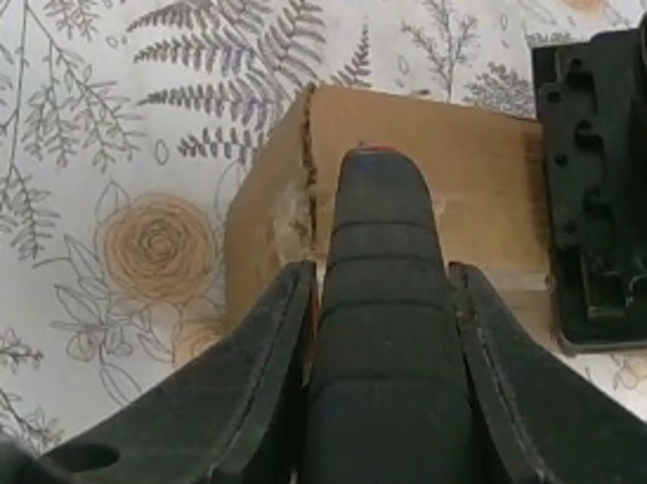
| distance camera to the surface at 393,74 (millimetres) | 376 |
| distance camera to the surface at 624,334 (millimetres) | 243 |
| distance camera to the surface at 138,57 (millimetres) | 342 |
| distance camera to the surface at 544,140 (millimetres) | 257 |
